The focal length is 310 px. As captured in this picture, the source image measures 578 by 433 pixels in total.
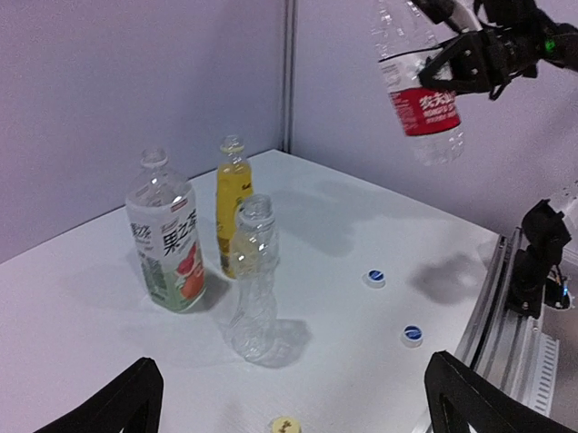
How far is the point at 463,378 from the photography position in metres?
0.071

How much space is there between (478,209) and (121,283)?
2.597ft

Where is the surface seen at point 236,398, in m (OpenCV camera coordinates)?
(-0.058, 0.208, 0.309)

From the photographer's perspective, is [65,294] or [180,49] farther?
[180,49]

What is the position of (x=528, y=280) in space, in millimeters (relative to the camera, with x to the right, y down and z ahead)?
(434, 118, 441)

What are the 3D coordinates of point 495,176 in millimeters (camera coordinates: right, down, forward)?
(491, -92, 623)

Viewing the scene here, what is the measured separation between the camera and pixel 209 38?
25.42 inches

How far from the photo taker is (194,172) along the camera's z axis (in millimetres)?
767

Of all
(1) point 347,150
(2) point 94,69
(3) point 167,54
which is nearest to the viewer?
(2) point 94,69

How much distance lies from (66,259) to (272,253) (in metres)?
0.436

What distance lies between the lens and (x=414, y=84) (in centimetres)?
27.6

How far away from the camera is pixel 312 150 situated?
3.163 ft

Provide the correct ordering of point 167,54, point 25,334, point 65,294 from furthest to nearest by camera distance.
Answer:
point 167,54
point 65,294
point 25,334

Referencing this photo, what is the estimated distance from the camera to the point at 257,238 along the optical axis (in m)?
0.297

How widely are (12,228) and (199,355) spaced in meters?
0.466

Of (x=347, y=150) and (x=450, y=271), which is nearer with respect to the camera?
(x=450, y=271)

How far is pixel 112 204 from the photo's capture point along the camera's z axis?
0.617 m

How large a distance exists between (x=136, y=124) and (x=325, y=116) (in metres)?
0.532

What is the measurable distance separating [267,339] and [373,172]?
1.995ft

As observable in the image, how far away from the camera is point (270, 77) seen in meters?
0.854

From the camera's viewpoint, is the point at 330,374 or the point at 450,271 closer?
the point at 330,374

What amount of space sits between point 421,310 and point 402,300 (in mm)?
35

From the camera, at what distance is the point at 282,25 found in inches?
31.62
